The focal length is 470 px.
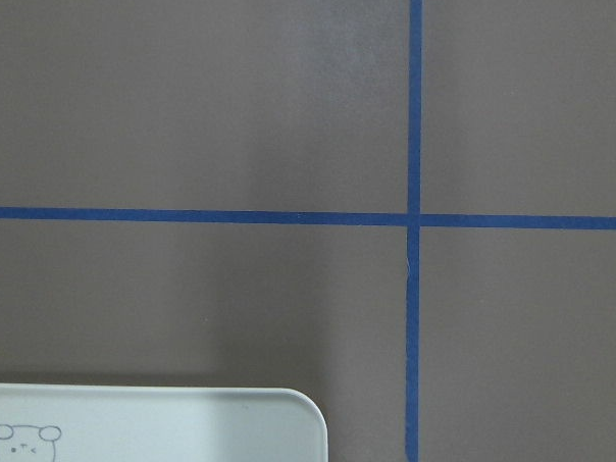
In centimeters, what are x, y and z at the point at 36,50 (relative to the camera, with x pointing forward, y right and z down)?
(41.6, -24.1, -16.0)

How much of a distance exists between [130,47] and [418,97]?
252 mm

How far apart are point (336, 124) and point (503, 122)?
13.6cm

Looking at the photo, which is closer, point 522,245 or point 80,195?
point 522,245

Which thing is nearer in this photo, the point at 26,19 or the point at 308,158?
the point at 308,158

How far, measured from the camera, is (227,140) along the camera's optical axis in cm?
39.6

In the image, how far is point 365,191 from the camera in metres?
0.385

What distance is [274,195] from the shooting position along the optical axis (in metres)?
0.391

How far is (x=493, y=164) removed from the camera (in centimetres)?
37.8

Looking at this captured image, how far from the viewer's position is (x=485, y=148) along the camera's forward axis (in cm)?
37.9

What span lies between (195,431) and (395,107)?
309mm

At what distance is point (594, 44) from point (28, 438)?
0.565 metres

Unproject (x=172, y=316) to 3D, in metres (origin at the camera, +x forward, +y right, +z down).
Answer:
(0.392, -0.112, 0.071)

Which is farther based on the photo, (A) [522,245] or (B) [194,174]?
(B) [194,174]

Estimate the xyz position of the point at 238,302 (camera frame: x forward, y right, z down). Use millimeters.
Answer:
(388, -57, 59)

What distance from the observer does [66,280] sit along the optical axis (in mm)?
400

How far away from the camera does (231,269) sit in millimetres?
390

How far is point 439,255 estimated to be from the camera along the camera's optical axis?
37.7 cm

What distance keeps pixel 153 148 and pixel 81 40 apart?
119 millimetres

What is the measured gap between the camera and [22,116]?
413 millimetres

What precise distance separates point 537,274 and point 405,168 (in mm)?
134
